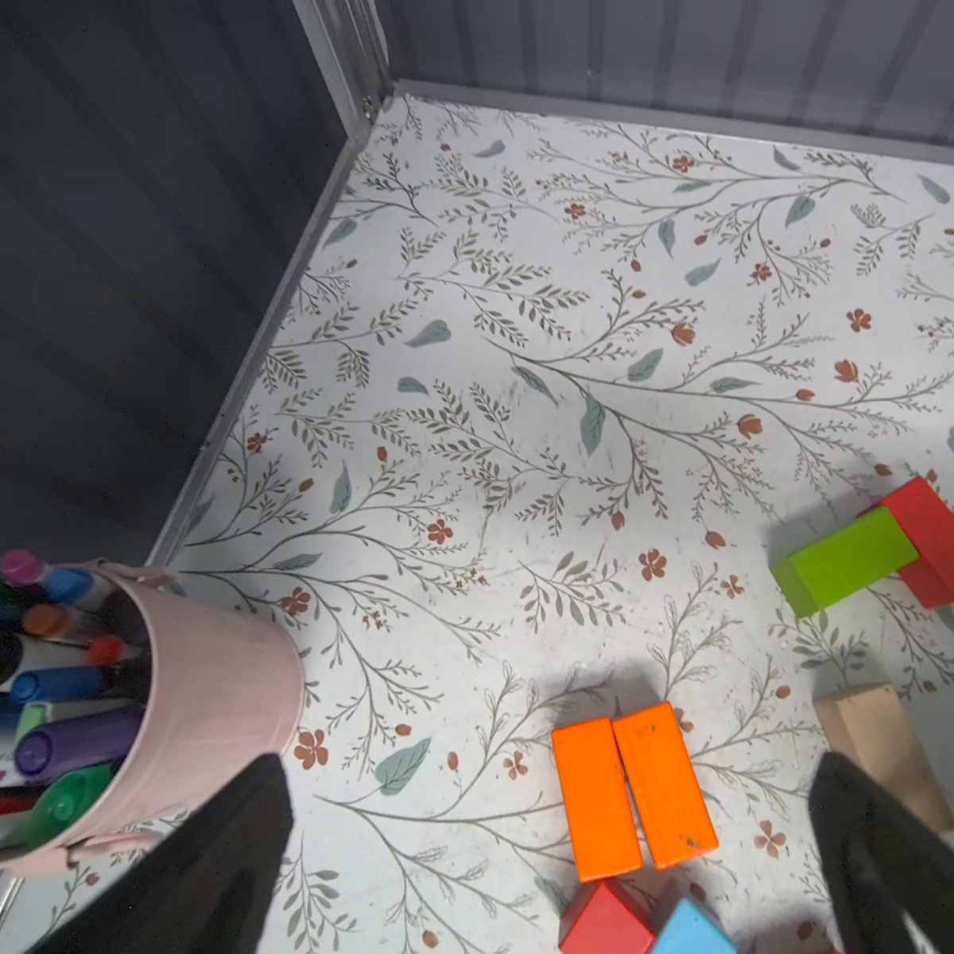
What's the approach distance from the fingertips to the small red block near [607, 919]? ~2.4 in.
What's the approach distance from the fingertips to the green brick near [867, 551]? ~6.6 in.
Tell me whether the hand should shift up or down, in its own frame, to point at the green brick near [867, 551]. Down.
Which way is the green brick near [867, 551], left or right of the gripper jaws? Right.
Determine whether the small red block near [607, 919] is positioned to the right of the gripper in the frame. Yes.
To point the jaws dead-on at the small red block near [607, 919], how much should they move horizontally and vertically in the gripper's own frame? Right by 1.0 in, down by 6.8 in.
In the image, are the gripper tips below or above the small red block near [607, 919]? Above.
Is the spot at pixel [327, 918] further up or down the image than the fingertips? Down.
